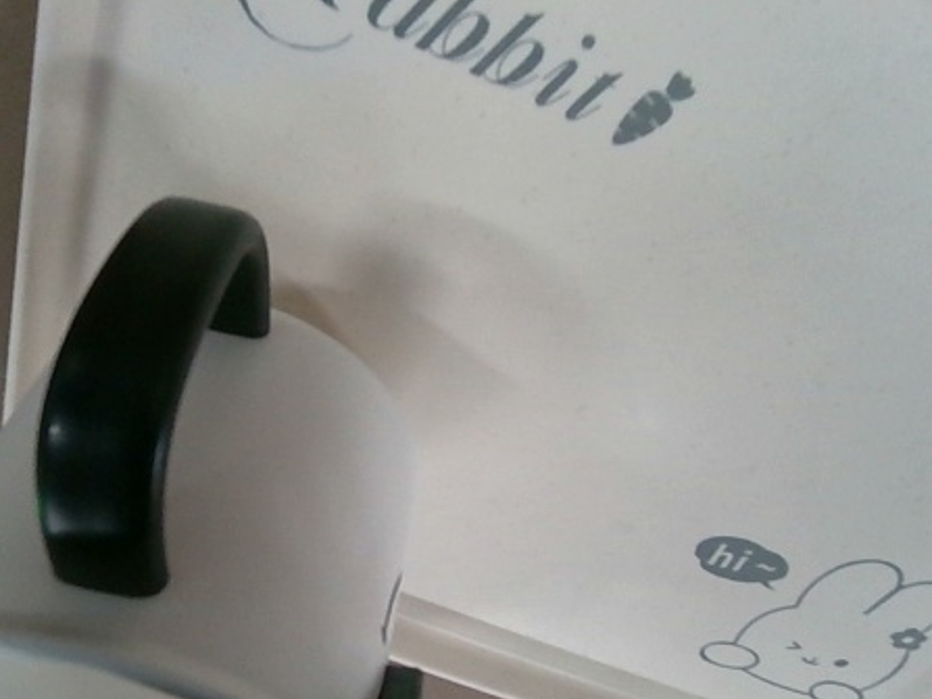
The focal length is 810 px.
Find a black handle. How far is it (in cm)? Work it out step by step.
Pixel: (188, 270)
Opposite edges: (66, 581), (216, 208)
Apparent size = √((216 - 66)² + (581 - 208)²) = 402 px
Actual size ≈ 5.5 cm
Depth = focal length × actual size / apparent size = 810 × 5.5 / 402 = 11.1 cm
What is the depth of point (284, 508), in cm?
13.2
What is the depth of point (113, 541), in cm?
9.9
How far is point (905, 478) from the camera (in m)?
0.202
